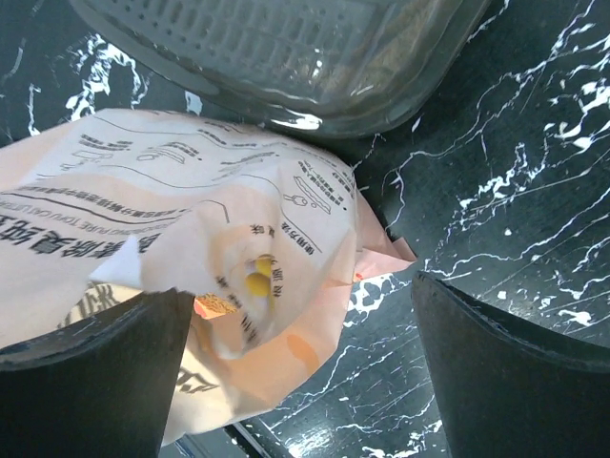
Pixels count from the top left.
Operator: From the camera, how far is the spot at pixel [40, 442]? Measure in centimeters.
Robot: 6.5 cm, roughly.
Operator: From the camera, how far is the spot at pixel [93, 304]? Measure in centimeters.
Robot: 13.5 cm, roughly.
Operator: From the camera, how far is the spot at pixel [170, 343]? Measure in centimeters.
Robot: 12.2 cm, roughly.
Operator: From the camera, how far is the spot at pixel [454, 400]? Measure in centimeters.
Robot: 10.8 cm, roughly.
